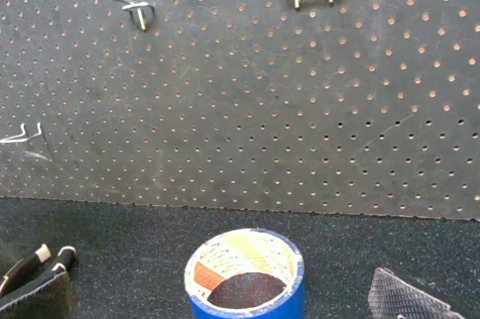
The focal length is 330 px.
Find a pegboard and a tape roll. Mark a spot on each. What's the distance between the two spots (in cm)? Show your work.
Pegboard: pixel (347, 107), depth ≈ 30.7 cm
Tape roll: pixel (246, 251), depth ≈ 28.1 cm
Offset across the image ≈ 16.3 cm
Depth offset = 30.7 - 28.1 = 2.6 cm
Distance = sqrt(offset across the image^2 + depth offset^2) = sqrt(16.3^2 + 2.6^2) = 16.5 cm
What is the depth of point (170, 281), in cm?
30.1
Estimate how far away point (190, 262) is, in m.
0.25
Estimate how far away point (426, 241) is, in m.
0.30
